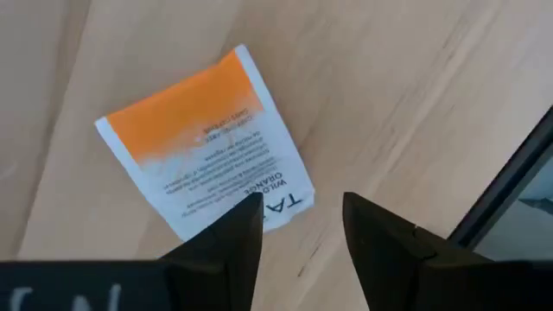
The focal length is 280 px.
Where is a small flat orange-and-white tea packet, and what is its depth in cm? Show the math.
Location: (205, 142)
Edge pixels: (144, 196), (284, 123)
Size in pixels = √((284 - 144)² + (196 - 123)²) = 158 px
Real size ≈ 6.9 cm
Distance from the camera = focal length · real size / size in pixels = 280 · 6.9 / 158 = 12.2 cm
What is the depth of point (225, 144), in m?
0.12
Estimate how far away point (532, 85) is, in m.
0.13
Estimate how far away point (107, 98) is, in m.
0.11
